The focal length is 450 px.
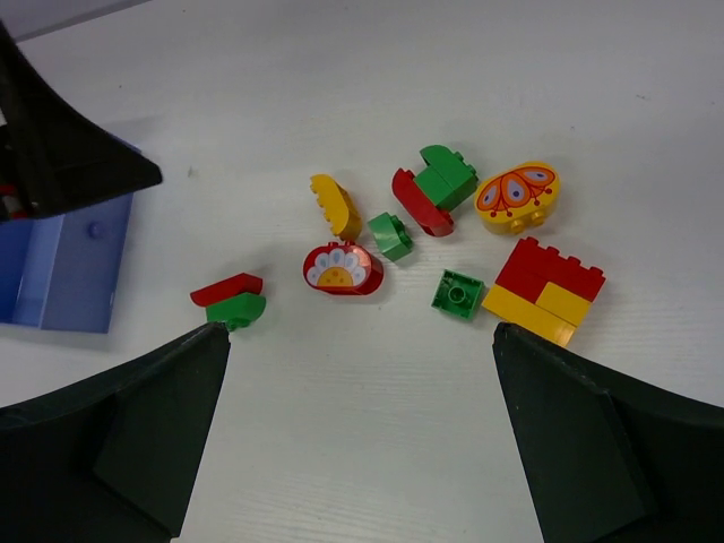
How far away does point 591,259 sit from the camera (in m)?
0.33

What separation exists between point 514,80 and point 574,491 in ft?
1.21

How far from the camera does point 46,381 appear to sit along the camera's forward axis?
1.693 ft

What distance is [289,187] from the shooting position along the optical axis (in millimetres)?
444

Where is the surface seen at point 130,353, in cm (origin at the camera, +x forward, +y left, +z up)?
(47.7, 24.5, -9.0)

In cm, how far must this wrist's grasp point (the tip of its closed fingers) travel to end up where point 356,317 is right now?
24.2

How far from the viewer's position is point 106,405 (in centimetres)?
8.3

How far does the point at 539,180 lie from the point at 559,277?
2.90 inches

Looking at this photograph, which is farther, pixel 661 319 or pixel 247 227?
pixel 247 227

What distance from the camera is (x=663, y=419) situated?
67 mm

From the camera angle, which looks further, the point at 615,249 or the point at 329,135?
the point at 329,135

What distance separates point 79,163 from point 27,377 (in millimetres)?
406

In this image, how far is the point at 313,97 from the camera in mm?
456

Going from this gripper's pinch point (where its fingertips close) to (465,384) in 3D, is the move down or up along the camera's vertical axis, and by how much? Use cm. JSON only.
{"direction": "down", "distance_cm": 6.8}

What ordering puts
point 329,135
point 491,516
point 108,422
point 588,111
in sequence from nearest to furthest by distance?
1. point 108,422
2. point 491,516
3. point 588,111
4. point 329,135

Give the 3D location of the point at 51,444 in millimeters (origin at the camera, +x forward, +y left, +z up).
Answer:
(68, 48, -27)

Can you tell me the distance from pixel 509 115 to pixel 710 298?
0.20 m

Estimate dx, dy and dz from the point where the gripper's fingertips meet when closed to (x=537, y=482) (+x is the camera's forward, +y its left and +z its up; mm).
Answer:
(-37, -45, -33)

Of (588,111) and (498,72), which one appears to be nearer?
(588,111)

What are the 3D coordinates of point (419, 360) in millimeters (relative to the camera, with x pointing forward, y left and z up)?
(363, -50, -74)

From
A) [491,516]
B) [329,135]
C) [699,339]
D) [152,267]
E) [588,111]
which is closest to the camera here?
[699,339]

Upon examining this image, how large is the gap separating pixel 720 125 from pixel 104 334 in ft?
1.97

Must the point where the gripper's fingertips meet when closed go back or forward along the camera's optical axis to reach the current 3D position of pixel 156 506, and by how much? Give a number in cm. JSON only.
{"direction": "back", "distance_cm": 4.8}

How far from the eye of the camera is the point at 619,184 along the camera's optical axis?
0.33 m

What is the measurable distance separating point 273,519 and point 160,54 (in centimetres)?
54.9

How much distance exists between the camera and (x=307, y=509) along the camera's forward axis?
37.2cm

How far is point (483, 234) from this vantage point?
1.194 feet
